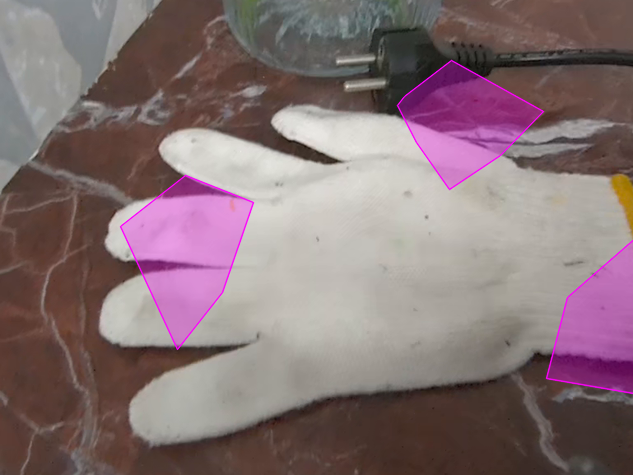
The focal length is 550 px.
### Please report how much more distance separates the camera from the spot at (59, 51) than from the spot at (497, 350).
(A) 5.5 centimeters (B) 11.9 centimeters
(B) 11.9 centimeters

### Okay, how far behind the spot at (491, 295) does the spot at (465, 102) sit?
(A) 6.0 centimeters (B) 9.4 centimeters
(A) 6.0 centimeters

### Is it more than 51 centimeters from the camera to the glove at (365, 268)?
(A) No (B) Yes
(A) No

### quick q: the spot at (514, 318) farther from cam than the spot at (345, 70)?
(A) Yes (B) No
(B) No

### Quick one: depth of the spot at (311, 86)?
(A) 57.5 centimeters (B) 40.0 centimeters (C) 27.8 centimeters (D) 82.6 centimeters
(C) 27.8 centimeters

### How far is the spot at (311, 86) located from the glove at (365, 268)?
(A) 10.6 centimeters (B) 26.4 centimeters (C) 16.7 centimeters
(A) 10.6 centimeters

